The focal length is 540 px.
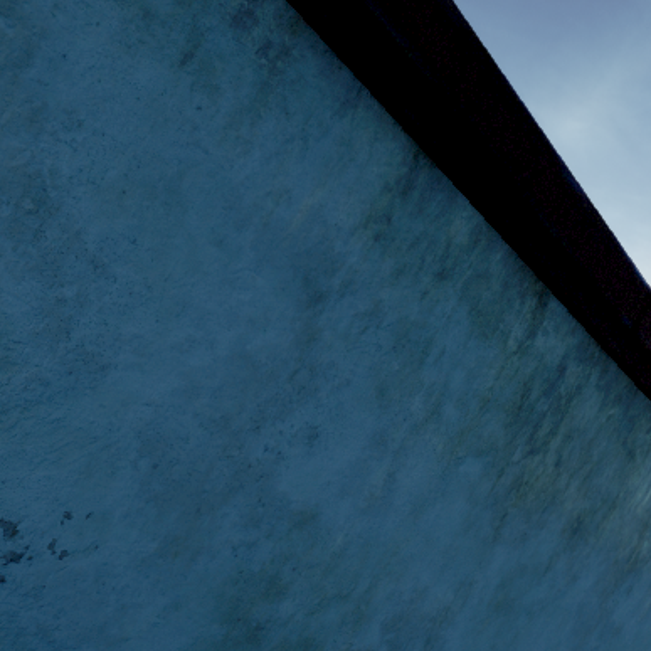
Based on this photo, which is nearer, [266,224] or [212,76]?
[212,76]

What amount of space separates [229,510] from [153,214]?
0.81 meters

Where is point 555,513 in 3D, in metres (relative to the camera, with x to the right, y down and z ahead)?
(1.00, 0.83, 2.34)

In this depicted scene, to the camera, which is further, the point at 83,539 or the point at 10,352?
the point at 83,539

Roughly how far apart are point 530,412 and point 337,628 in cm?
105

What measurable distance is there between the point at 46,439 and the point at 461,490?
55.7 inches

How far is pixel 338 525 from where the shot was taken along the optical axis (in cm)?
168

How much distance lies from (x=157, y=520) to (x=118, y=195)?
0.80 meters

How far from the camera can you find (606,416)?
7.70 feet

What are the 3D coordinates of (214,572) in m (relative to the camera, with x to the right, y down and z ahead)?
(-0.31, 0.70, 1.47)

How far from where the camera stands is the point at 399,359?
1.64 m

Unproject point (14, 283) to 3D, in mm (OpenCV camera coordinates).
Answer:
(-616, -82, 1053)

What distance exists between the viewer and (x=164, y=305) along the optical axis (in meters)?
1.22

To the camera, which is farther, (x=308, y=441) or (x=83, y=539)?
(x=308, y=441)

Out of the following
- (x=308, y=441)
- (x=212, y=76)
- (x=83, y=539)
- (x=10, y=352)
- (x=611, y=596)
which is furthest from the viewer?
(x=611, y=596)

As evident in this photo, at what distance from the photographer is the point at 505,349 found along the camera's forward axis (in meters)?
1.88

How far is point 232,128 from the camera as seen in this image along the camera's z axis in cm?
121

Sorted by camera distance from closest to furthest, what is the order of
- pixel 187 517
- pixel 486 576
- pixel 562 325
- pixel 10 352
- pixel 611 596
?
pixel 10 352 < pixel 187 517 < pixel 562 325 < pixel 486 576 < pixel 611 596

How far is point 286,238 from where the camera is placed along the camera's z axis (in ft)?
4.40

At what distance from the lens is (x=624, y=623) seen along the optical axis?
3038 millimetres

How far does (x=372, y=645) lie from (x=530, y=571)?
0.86 metres

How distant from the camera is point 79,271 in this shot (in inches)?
43.7

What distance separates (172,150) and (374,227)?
567 mm
